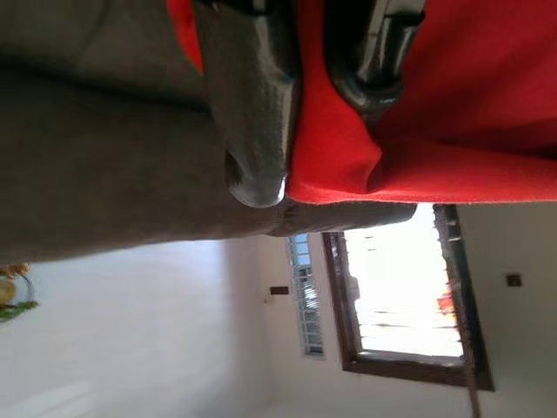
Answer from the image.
100 millimeters: is point (231, 62) farther than that from the camera?
no
Which of point (103, 23) and point (491, 185) is the camera farther from?
Looks like point (103, 23).
How much is the distance from point (144, 54) to point (231, 62) in millimetres?
Close to 480 millimeters.
How far do you reckon point (475, 187) is from point (242, 63) in millimetres?
roughly 54 millimeters
Point (144, 54) and point (242, 63): which one is nearer to the camera?
Pretty sure it's point (242, 63).
